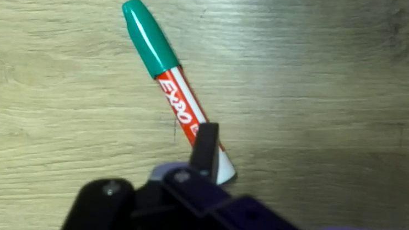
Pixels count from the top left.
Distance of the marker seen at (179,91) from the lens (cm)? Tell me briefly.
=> The depth of the marker seen at (179,91) is 27.3 cm.
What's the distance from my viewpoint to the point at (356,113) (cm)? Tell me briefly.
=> Looking through the camera, the point at (356,113) is about 26.6 cm away.
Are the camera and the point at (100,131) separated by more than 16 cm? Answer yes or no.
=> yes
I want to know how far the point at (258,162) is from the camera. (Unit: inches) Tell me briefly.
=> From the lens, the point at (258,162) is about 11.1 in away.
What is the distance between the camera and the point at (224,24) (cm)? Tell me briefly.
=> The range from the camera to the point at (224,24) is 27.3 cm.
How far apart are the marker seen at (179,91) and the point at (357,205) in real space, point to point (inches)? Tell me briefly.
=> As the crow flies, the marker seen at (179,91) to the point at (357,205) is 5.7 in.
